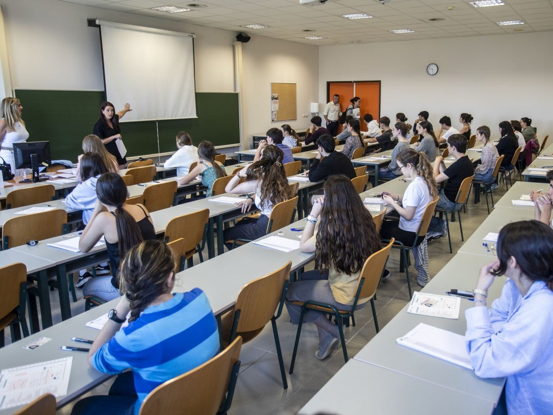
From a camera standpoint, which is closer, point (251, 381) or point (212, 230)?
point (251, 381)

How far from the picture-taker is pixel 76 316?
208 centimetres

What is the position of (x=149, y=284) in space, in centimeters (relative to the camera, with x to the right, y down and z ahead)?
(-46, 28, 161)

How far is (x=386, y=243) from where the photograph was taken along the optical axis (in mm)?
3977

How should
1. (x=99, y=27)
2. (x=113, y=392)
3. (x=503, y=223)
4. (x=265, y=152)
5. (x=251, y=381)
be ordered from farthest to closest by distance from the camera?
(x=99, y=27) → (x=265, y=152) → (x=503, y=223) → (x=251, y=381) → (x=113, y=392)

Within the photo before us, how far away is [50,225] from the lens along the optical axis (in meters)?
3.66

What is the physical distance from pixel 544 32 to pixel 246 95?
23.8 feet

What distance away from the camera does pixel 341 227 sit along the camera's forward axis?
8.52 ft

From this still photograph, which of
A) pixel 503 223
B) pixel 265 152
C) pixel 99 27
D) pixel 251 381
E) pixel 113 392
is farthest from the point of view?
pixel 99 27

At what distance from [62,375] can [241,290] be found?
0.81 meters

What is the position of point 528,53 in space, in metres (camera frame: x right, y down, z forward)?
(6.13, -3.74, 11.02)

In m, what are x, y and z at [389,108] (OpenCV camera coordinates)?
(3.25, -2.84, 13.01)

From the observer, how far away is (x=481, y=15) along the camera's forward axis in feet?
28.4

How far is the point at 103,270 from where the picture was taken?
4.12 meters

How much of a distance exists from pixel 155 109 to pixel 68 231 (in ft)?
17.4

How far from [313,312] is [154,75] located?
7065mm

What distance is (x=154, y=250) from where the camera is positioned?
169cm

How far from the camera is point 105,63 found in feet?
25.3

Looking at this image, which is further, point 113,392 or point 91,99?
point 91,99

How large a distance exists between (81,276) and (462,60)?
1102cm

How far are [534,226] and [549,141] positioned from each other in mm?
11451

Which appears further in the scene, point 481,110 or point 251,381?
point 481,110

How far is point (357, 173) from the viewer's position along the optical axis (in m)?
5.79
